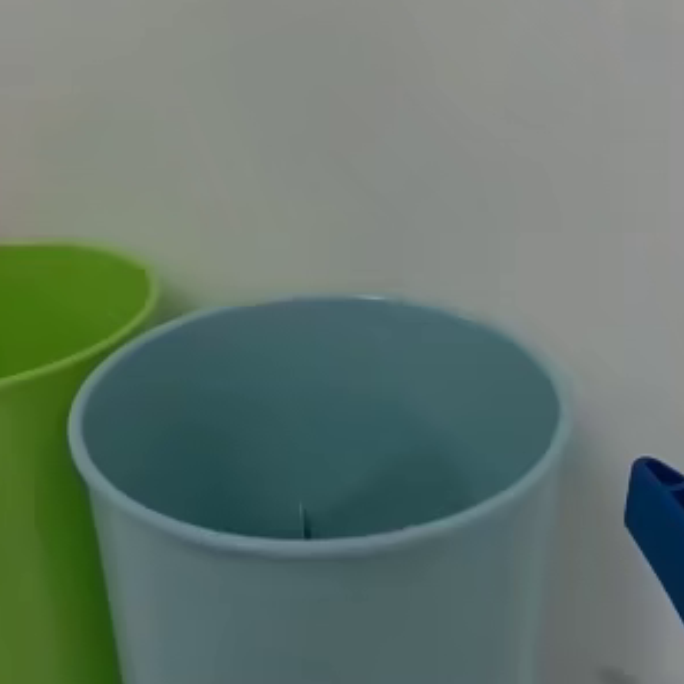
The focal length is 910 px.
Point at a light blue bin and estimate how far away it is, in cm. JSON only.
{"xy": [339, 648], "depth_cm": 24.5}
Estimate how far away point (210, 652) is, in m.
0.255
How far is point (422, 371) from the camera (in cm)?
36.6
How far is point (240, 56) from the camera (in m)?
0.396
